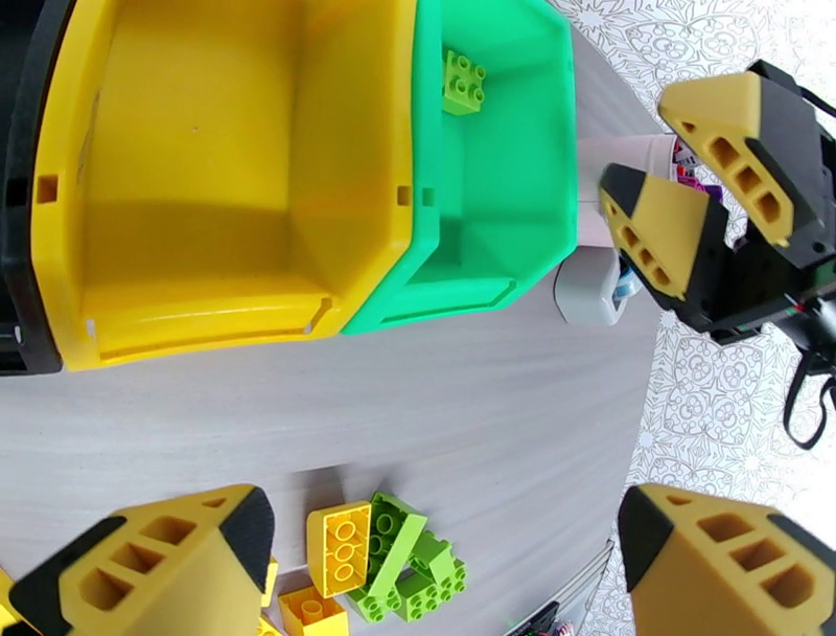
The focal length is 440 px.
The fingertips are 13.7 cm off the table.
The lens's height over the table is 19.3 cm.
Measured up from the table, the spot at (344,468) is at 0.0 cm.
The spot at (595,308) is 4.2 cm above the table.
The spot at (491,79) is 3.0 cm above the table.
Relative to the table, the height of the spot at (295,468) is 0.0 cm.
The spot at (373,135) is 6.8 cm above the table.
